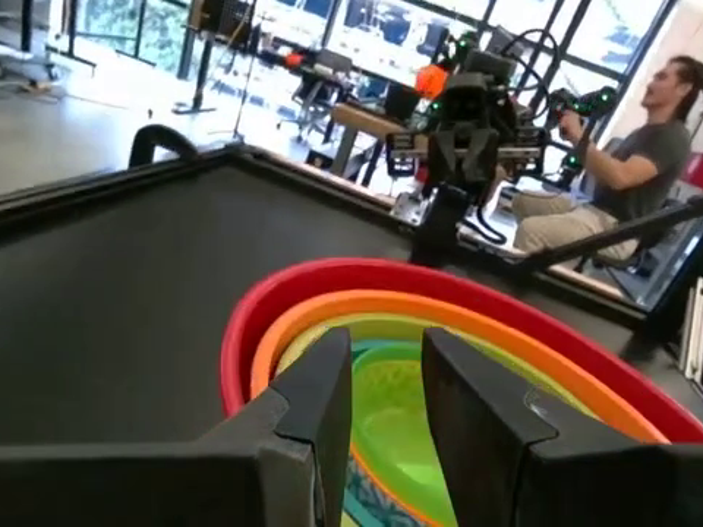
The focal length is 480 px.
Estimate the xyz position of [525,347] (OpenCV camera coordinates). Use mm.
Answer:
(110, 54, 303)

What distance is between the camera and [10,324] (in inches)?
12.34

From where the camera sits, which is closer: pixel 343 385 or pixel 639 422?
pixel 343 385

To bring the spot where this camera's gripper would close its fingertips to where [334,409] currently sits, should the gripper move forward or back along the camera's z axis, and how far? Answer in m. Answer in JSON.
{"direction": "back", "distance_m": 0.034}

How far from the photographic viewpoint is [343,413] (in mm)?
86

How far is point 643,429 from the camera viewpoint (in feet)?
0.838

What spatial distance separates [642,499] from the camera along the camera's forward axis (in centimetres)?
3.9

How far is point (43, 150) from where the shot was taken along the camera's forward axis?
2.832m

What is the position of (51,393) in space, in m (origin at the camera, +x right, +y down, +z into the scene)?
(-0.178, 0.077, 0.275)

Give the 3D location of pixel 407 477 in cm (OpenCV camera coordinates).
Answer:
(2.5, 9.6, 21.1)

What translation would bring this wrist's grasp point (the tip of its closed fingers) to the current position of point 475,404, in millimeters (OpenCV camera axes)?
(11, 2, -36)

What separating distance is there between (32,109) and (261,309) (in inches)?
159.54

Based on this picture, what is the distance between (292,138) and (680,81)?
2.770 m

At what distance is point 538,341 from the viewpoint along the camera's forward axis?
1.041ft

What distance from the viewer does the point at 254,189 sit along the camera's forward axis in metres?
0.708

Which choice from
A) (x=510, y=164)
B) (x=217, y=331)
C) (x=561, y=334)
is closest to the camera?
(x=561, y=334)

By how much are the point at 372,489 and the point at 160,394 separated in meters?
0.172

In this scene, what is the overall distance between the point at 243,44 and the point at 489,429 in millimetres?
4542

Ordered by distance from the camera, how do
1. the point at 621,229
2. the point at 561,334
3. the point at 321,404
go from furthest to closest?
1. the point at 621,229
2. the point at 561,334
3. the point at 321,404

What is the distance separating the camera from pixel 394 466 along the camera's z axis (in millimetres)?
215

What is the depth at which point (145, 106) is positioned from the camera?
4259 millimetres

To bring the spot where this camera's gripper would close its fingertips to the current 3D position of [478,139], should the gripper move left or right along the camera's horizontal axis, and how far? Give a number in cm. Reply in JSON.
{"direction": "right", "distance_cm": 13.5}

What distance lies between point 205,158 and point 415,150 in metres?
0.336

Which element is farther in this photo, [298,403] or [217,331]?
[217,331]

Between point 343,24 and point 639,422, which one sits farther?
point 343,24

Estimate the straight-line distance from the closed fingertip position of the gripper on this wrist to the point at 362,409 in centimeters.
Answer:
14.8

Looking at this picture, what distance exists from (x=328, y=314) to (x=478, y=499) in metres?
0.202
